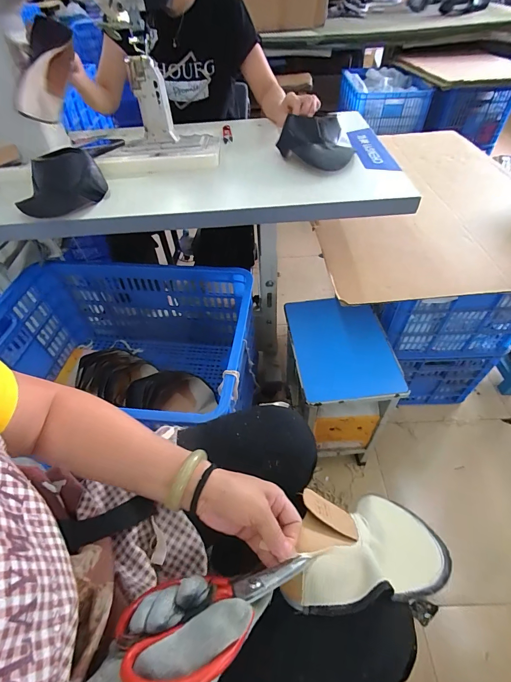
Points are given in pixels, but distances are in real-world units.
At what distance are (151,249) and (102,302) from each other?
1.154ft

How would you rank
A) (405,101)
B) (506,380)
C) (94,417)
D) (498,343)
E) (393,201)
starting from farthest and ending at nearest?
(405,101), (506,380), (498,343), (393,201), (94,417)

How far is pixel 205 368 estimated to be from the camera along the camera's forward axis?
99.6 cm

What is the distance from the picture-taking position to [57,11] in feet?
2.125

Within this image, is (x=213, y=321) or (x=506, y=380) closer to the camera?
(x=213, y=321)

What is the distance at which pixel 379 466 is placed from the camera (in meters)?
1.037

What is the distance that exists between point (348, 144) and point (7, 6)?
0.748 meters

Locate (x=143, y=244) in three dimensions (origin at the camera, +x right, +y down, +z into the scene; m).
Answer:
(-0.405, -0.350, 1.194)

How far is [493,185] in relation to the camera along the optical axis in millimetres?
1014

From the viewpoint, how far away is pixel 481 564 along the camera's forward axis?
851mm

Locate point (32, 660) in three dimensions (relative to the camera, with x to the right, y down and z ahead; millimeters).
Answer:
(-126, 181, 187)

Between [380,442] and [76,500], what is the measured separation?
95.8 cm

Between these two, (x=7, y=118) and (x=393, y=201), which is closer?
(x=393, y=201)

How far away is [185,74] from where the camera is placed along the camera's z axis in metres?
0.994

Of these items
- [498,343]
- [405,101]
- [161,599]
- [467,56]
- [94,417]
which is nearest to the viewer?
[161,599]

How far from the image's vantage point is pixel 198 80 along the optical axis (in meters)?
0.999

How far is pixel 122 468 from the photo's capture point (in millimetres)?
353

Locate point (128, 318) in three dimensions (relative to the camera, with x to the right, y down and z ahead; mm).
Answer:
(-378, -68, 980)

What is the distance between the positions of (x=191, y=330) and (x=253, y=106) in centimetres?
105.7

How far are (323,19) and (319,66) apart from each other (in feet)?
0.780

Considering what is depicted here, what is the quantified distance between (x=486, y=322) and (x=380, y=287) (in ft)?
1.260

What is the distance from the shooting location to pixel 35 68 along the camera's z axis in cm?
58.9

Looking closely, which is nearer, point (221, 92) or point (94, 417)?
point (94, 417)
